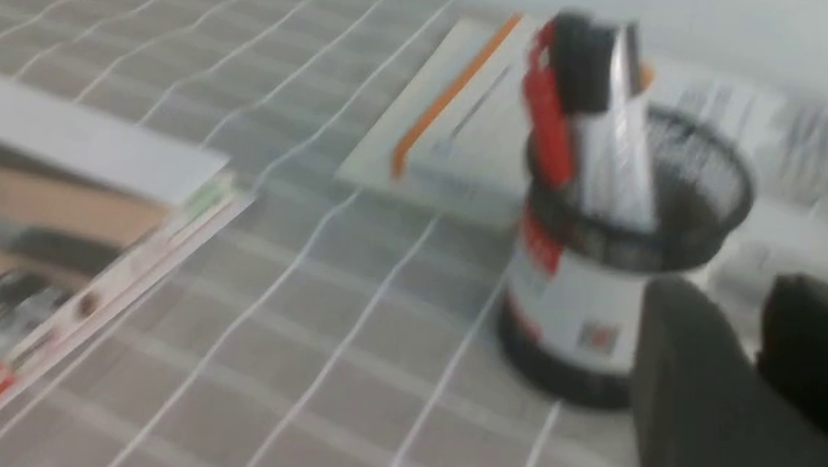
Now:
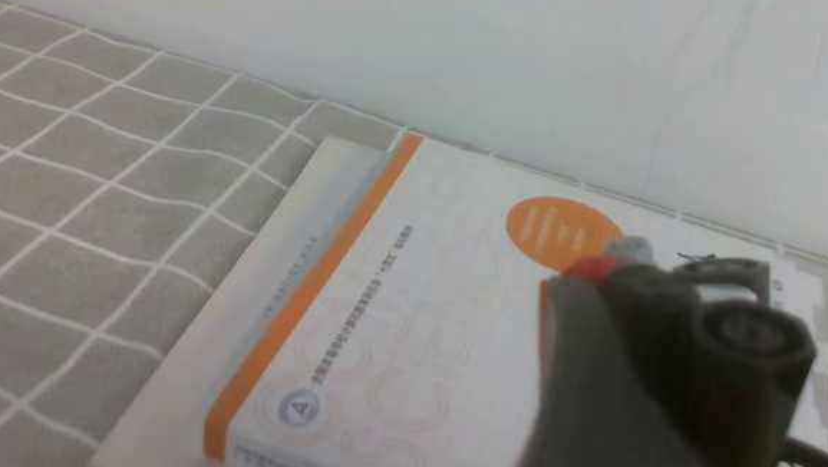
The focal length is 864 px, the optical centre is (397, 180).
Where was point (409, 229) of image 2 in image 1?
[509, 67]
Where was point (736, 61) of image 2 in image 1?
out of view
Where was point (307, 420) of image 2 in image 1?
[446, 154]
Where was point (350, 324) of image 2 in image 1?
[470, 114]
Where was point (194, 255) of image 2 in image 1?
[378, 86]
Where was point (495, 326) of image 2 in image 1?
hidden
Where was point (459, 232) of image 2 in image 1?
hidden
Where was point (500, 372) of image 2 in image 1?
hidden
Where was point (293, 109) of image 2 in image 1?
[436, 4]
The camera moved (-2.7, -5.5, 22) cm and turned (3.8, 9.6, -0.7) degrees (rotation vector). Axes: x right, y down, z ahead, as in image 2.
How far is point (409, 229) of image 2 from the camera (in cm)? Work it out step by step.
In image 1: (509, 67)
Lens distortion: small
With the camera's turn undone = (509, 67) rotated by (-3.8, -9.6, 0.7) degrees = (364, 126)
Disparity in y = 126 - 229 = -103 px
Pixels from centre = 126 - 180 = -54 px
Depth = (focal length * move down - pixels from centre * move ahead) / disparity = (864 * (-5.5) - (-54) * 22) / (-103) = (-4752 - (-1188)) / (-103) = -3564 / (-103) = 34.6 cm
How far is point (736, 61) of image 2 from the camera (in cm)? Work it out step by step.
In image 1: out of view, so can't triangulate
Depth by eye ≈ 40.3 cm
